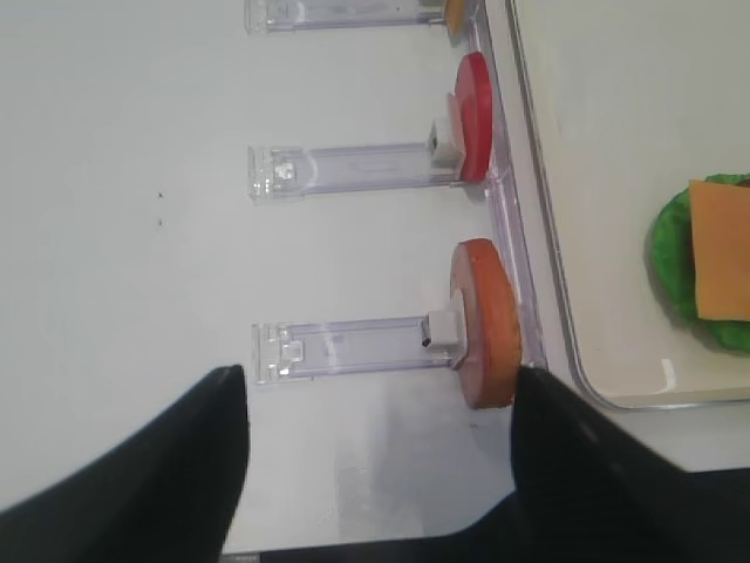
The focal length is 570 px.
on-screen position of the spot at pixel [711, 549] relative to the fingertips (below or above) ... below
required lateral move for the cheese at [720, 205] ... right
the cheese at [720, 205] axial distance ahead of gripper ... 0.23 metres
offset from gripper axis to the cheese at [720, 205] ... 0.21 metres right, 0.03 metres down
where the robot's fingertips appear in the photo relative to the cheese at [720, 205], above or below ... below
